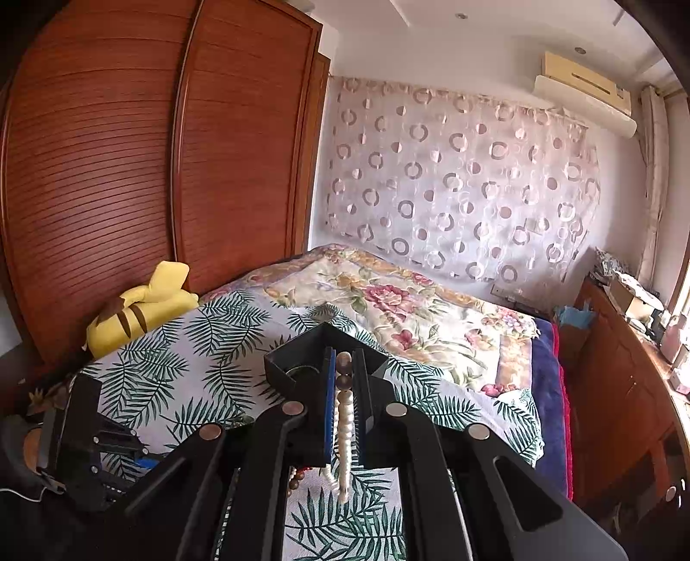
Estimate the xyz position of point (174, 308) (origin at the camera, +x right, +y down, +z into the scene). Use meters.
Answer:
(-0.513, 0.053, 0.684)

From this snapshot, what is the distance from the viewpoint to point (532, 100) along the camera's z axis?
1202mm

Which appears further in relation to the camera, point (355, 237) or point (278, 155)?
point (355, 237)

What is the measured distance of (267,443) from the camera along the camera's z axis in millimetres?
66

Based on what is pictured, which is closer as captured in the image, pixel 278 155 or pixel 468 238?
pixel 278 155

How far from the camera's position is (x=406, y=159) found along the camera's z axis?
190.9cm

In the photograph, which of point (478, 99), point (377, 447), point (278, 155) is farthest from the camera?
point (478, 99)

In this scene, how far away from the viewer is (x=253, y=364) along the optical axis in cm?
40.6

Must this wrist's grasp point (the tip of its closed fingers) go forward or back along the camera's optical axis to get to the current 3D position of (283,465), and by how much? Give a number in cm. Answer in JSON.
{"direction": "back", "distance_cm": 6.6}

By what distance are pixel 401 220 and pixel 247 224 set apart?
134.4 centimetres

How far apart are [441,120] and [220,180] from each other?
5.503ft

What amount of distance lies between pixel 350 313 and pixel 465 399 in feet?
2.389

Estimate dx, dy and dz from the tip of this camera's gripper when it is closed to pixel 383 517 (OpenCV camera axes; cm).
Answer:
(4.2, 21.3, 8.2)

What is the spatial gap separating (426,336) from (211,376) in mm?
844

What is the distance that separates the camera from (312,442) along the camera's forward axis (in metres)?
0.074

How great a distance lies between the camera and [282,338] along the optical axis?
47.4 cm

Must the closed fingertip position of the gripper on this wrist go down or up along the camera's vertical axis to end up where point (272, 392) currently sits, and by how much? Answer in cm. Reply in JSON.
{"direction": "down", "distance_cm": 11.3}

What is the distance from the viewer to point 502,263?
1.824m

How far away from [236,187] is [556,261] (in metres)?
2.183

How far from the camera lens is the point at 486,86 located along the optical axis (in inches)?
52.99

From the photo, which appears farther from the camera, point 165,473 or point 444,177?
point 444,177

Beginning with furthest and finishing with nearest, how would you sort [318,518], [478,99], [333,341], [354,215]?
[354,215]
[478,99]
[333,341]
[318,518]

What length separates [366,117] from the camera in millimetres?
1902

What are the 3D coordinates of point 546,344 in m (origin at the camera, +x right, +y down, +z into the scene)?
(0.992, 0.260, 1.006)

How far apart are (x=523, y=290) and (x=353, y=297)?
1.501m

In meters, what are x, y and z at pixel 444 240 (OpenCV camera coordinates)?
(0.809, -0.410, 2.006)

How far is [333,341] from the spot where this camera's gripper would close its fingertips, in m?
0.303
